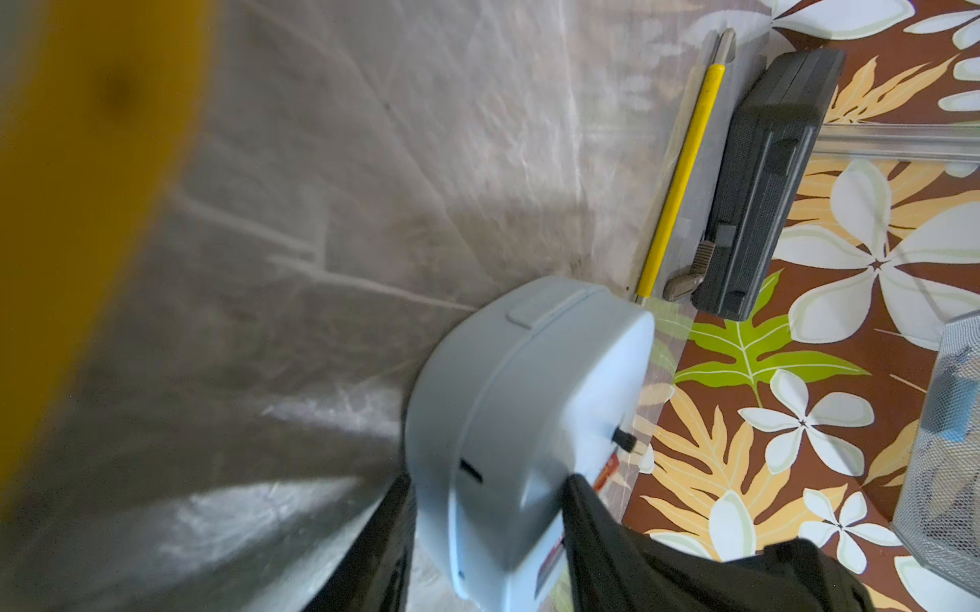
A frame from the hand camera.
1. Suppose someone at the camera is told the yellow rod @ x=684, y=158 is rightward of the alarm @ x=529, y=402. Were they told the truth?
Yes
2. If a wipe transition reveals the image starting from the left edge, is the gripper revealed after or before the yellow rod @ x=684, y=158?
Before
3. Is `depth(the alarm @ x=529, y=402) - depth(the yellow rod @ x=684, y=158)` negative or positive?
Negative
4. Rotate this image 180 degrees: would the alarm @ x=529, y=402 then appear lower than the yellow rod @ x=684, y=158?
No
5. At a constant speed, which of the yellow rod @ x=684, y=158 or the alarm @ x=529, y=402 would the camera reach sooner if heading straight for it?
The alarm
